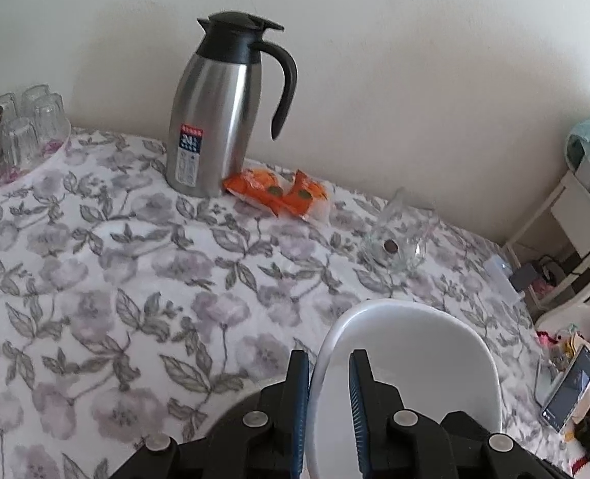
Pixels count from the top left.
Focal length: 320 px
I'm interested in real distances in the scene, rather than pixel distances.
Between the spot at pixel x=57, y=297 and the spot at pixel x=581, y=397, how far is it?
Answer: 83.1 centimetres
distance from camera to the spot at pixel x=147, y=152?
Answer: 51.5 centimetres
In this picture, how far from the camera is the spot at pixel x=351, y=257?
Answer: 47.4 centimetres
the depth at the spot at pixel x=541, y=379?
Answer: 41.7 centimetres
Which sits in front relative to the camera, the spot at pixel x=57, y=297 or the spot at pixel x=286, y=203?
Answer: The spot at pixel x=57, y=297
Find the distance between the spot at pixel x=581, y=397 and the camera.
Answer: 33.5 centimetres
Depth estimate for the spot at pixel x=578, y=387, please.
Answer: 34.2 centimetres
